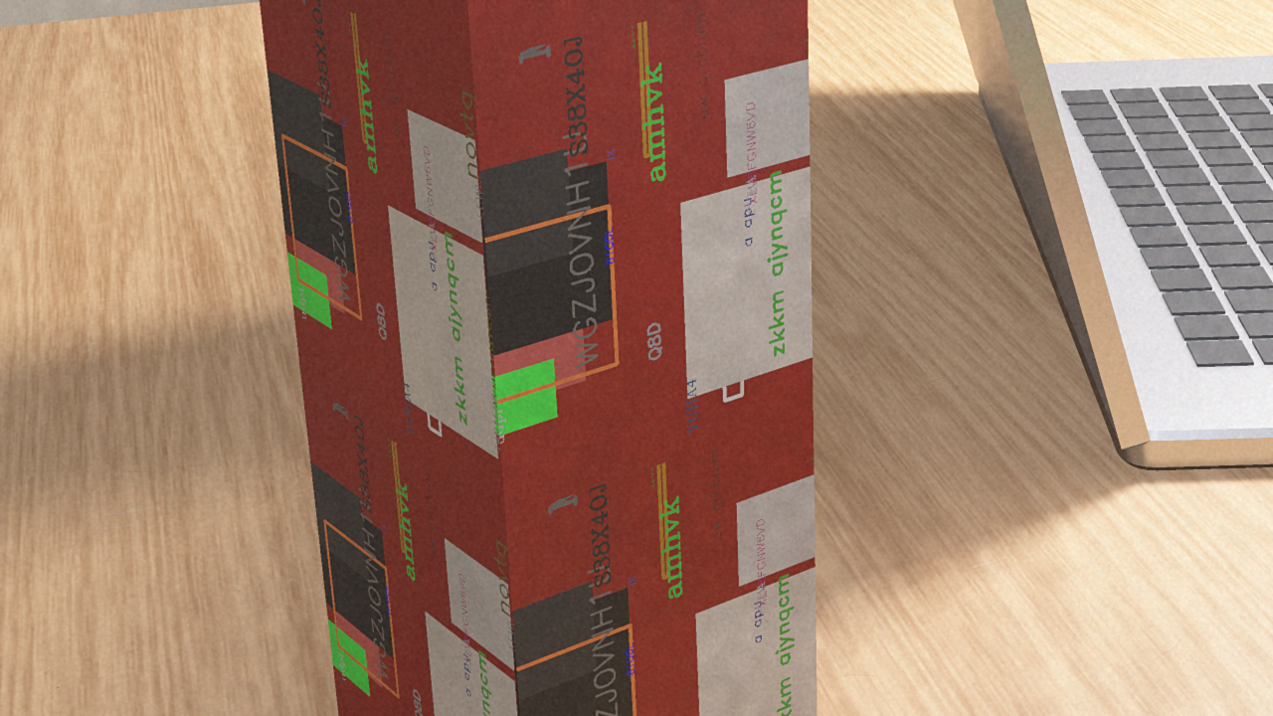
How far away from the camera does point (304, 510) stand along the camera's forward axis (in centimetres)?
62.6

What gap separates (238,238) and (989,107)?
0.944 ft

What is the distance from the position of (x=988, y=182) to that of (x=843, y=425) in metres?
0.213

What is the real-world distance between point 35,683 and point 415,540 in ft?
0.556

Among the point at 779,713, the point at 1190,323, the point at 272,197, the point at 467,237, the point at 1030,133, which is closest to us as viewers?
the point at 467,237

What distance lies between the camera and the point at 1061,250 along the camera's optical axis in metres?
0.615

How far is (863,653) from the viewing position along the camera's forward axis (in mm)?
546

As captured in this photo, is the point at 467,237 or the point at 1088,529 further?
the point at 1088,529

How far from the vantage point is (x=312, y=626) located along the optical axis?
0.569m

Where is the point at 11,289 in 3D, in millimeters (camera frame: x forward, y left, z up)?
(787, 213, 23)

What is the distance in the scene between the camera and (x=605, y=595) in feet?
1.337

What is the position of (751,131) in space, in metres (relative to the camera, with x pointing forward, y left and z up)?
(0.394, -0.020, 0.039)

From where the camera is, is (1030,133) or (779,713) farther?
(1030,133)

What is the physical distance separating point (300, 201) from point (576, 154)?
2.86 inches

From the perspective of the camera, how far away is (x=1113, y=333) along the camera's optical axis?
1.995 feet

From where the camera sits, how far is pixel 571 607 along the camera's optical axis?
40.4cm

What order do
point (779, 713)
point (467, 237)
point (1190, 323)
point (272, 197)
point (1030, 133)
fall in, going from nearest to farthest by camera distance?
point (467, 237)
point (779, 713)
point (1030, 133)
point (1190, 323)
point (272, 197)

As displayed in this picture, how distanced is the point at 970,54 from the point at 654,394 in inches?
21.46

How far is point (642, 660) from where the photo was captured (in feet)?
1.371

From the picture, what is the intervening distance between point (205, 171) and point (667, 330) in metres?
0.530

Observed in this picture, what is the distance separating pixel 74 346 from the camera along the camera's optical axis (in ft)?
2.423

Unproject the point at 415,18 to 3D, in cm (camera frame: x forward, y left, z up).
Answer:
(36.9, 3.5, 5.4)

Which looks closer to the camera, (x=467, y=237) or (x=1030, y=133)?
(x=467, y=237)
